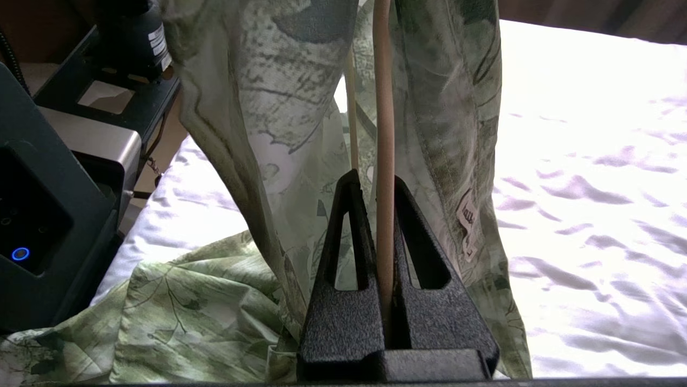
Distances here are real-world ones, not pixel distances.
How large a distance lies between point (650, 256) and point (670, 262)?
0.067ft

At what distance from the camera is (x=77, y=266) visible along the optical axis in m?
0.389

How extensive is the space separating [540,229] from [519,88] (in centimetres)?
25.6

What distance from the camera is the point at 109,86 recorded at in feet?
1.713

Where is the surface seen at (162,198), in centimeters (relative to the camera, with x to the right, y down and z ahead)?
(-23.2, 0.7, 44.2)

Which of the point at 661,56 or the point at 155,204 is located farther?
the point at 661,56

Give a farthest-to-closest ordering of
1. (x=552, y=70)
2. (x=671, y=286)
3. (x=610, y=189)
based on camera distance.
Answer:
(x=552, y=70), (x=610, y=189), (x=671, y=286)

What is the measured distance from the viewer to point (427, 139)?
14.1 cm

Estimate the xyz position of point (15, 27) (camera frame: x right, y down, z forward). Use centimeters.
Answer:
(-124.4, -62.8, 130.8)

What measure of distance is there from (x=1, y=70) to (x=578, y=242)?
0.551 m

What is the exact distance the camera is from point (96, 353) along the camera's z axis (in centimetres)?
32.0

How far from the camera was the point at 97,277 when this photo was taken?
16.21 inches

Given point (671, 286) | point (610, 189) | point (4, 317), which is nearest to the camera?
point (4, 317)

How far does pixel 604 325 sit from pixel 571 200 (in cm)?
15.5

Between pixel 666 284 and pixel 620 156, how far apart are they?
18.5 centimetres

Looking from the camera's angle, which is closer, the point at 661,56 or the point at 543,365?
the point at 543,365

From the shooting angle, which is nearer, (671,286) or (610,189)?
(671,286)

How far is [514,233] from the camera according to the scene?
0.408m

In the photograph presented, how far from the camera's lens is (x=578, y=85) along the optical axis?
21.69 inches

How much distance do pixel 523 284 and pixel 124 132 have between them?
532 millimetres

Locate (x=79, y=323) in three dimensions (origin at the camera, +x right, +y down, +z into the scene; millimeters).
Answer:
(-245, 121, 318)

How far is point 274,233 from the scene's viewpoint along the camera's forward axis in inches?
5.97

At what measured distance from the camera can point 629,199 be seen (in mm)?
434
